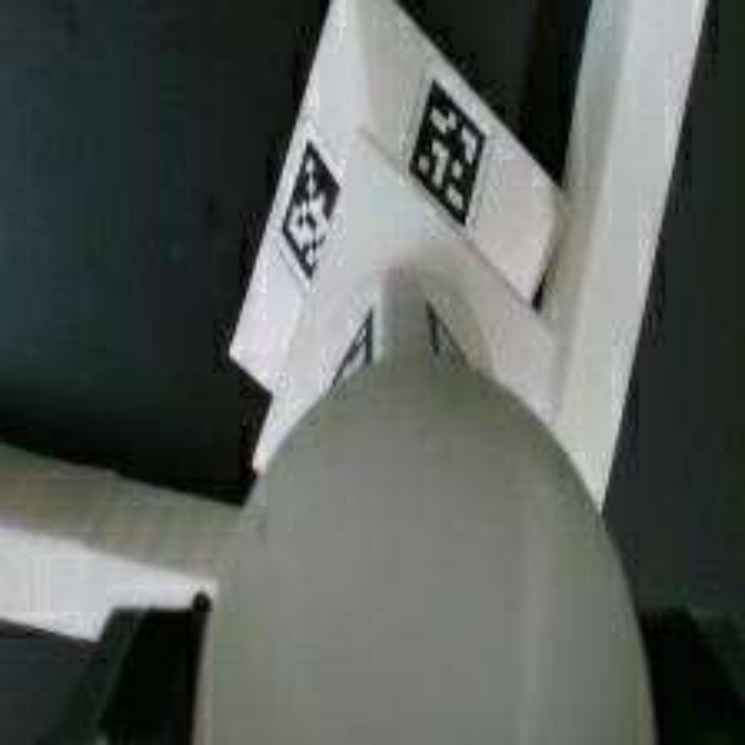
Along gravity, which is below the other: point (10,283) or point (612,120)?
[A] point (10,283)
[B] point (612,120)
[A]
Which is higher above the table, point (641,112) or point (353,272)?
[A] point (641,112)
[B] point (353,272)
[B]
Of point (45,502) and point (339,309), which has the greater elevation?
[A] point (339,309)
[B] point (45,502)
[A]
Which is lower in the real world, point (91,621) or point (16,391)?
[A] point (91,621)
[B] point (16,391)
[B]
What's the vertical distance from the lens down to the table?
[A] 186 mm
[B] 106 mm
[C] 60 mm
[A]
